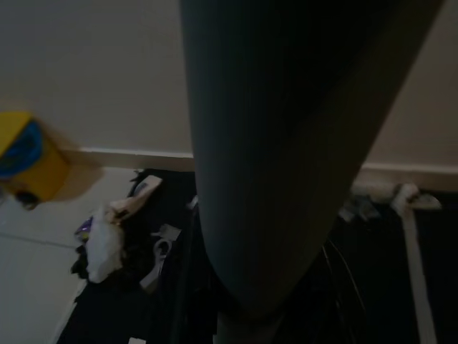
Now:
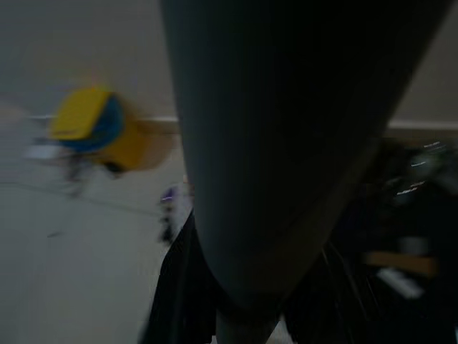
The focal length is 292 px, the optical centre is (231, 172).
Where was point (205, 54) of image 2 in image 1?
on the gripper
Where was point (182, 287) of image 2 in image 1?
on the gripper
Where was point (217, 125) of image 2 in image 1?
on the gripper
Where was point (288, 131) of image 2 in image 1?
on the gripper
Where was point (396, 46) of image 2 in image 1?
on the gripper
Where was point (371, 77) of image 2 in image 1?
on the gripper
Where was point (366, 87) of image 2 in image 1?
on the gripper
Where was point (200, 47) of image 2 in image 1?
on the gripper
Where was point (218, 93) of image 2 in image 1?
on the gripper
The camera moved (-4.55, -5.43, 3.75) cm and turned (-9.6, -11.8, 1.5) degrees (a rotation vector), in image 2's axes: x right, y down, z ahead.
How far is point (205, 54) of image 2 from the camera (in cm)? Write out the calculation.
In image 1: it moves with the camera, so can't triangulate
Depth by eye: about 3.8 cm
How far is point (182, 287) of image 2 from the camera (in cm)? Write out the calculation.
In image 1: it moves with the camera, so can't triangulate
Depth by eye: about 6.1 cm
